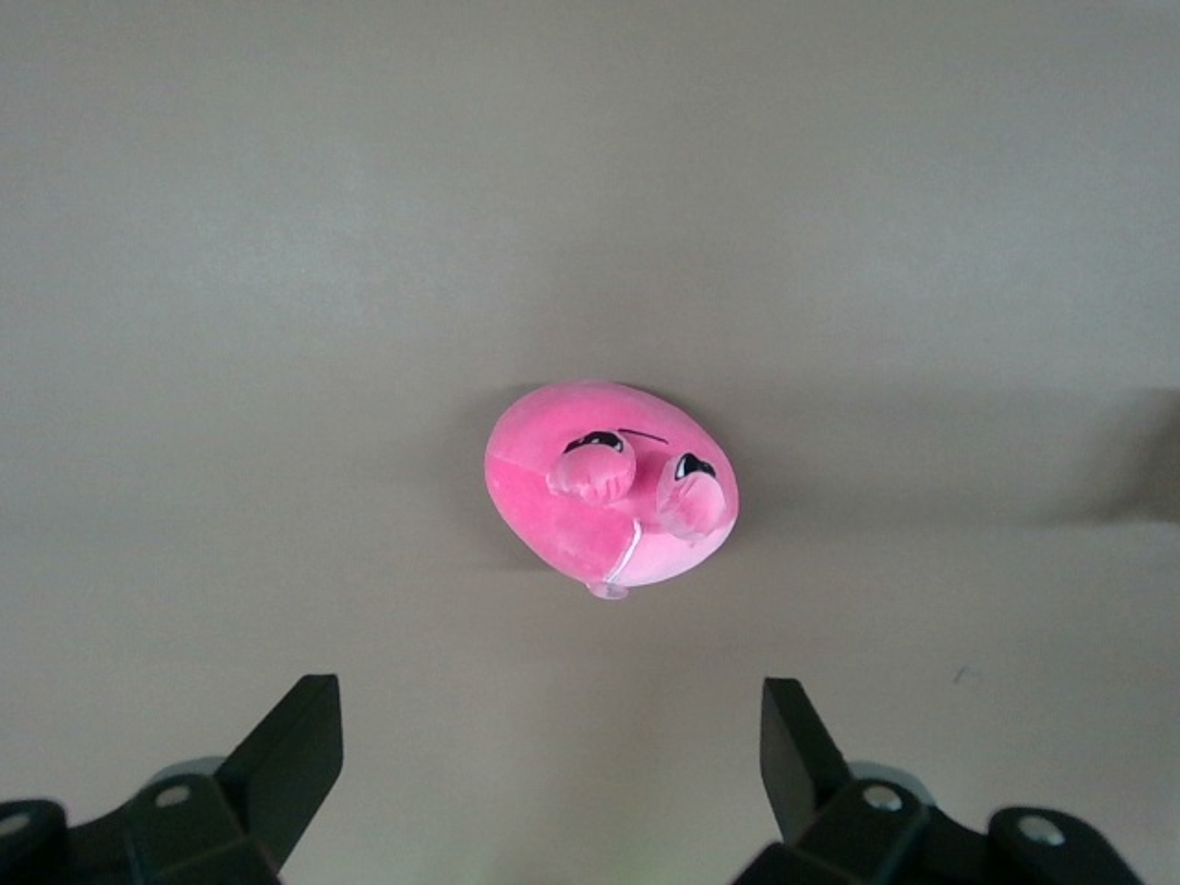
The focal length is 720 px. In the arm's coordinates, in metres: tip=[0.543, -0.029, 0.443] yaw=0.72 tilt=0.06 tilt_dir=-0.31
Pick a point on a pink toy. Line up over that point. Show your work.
Pink toy: at (609, 480)
Going straight down, the gripper lands at: (567, 451)
Offset right in the image ≈ 0.026 m
Offset up in the image ≈ 0.007 m (measured parallel to the ground, though from here the point appears below the landing spot)
Image right, in the arm's axes = (cos(yaw), sin(yaw)) = (cos(0.72), sin(0.72)) = (0.752, 0.659)
Image up, in the arm's axes = (-sin(yaw), cos(yaw)) = (-0.659, 0.752)
Move = offset right × image right + offset up × image up = 0.026 × (0.752, 0.659) + 0.007 × (-0.659, 0.752) = (0.015, 0.022) m
New position = tip + move = (0.543, -0.029) + (0.015, 0.022) = (0.558, -0.007) m
Length of the move = √(0.015² + 0.022²) = 0.027 m
Lined up before the move (within 0.02 m)? 0.027 ≥ 0.02, so no
